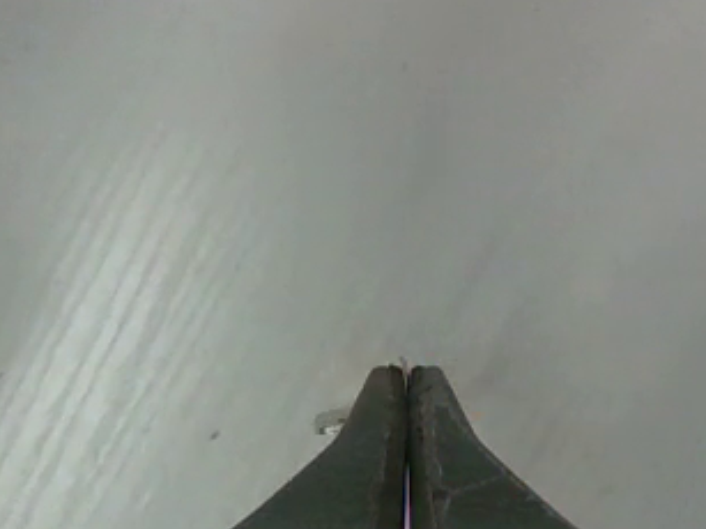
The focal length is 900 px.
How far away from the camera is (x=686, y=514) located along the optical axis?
19.7cm

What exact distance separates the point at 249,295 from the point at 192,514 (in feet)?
0.168

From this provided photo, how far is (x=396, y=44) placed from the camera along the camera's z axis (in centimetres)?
21.0

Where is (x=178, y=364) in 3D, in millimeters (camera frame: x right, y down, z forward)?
(-40, 23, 209)

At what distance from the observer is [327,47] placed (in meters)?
0.211

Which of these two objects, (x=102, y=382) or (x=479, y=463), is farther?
(x=102, y=382)

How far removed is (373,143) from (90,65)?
69 mm

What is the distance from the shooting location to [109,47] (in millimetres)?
215

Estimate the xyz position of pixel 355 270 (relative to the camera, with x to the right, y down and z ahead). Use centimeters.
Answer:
(0.1, 0.1, 20.7)

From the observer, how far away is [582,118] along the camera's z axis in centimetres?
20.5

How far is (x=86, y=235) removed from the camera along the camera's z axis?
0.212 meters

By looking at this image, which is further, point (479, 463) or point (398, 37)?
point (398, 37)

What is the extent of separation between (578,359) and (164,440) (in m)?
0.096

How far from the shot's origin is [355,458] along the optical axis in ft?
0.334

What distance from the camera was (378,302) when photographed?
0.206 metres

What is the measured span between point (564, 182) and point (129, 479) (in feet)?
0.395

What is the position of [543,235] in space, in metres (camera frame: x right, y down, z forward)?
(0.044, -0.007, 0.204)

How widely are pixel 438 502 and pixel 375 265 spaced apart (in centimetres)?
12.1

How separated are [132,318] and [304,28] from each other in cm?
7.8

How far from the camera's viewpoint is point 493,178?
20.6cm
